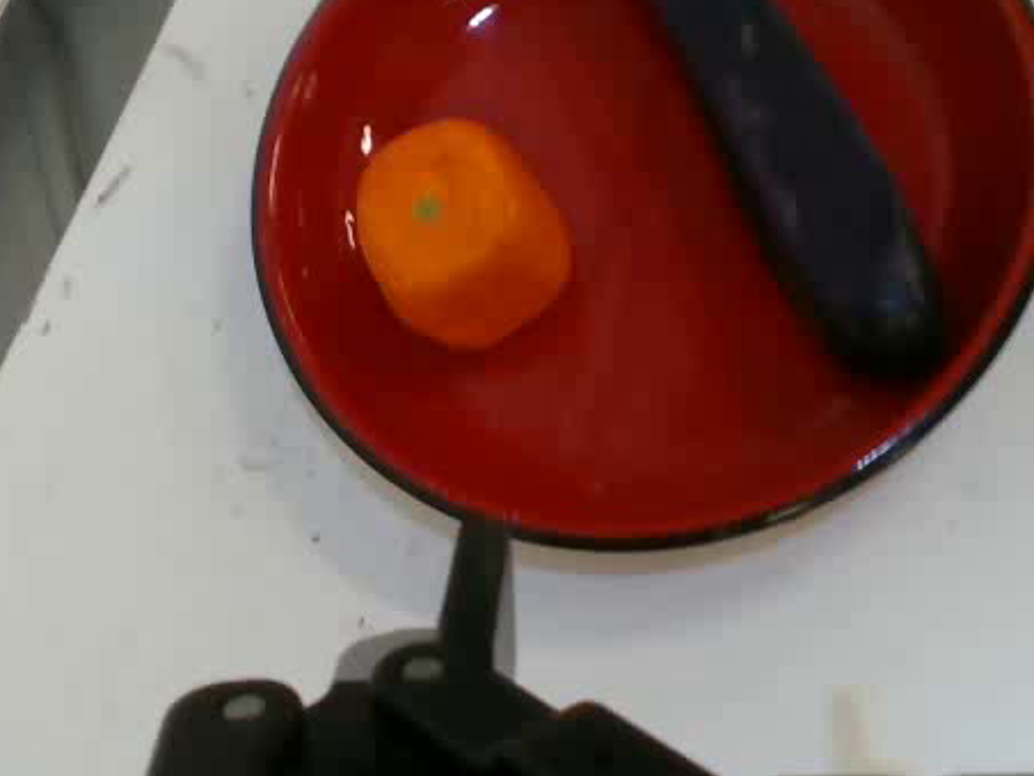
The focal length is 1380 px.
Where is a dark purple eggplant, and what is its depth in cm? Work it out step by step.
Pixel: (783, 147)
Edge pixels: (715, 132), (827, 76)
Apparent size = sqrt((827 - 715)**2 + (132 - 76)**2) = 125 px
Physical size ~ 3.7 cm
Depth = focal length * physical size / apparent size = 1380 * 3.7 / 125 = 40.8 cm
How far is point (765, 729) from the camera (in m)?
0.382
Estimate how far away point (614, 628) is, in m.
0.401
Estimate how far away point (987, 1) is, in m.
0.414
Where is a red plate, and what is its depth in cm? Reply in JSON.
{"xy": [630, 433], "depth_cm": 42.0}
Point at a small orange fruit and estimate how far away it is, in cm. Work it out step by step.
Pixel: (460, 230)
Edge pixels: (400, 135), (517, 329)
Apparent size = sqrt((517 - 400)**2 + (329 - 135)**2) = 227 px
Physical size ~ 6.9 cm
Depth = focal length * physical size / apparent size = 1380 * 6.9 / 227 = 41.9 cm
